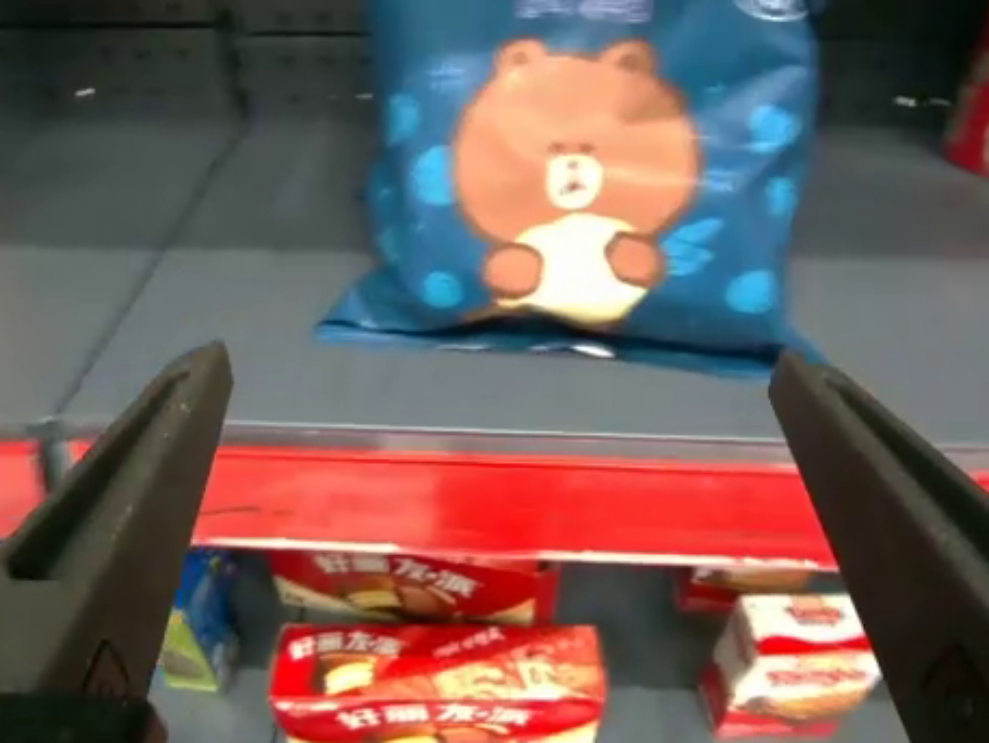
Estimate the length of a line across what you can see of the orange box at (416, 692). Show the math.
Physical span ≈ 24.3 cm
Endpoints: (269, 691), (604, 694)
Span in the image = √((604 - 269)² + (694 - 691)²) = 335 px
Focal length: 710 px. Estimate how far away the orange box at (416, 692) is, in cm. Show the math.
Depth = focal length · physical span / span in the image = 710 · 24.3 / 335 = 51.5 cm
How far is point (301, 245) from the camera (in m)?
0.357
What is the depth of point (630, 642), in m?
0.628
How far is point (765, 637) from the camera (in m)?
0.506
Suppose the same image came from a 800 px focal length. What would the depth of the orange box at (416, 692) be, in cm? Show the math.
Depth = focal length · physical span / span in the image = 800 · 24.3 / 335 = 58.0 cm
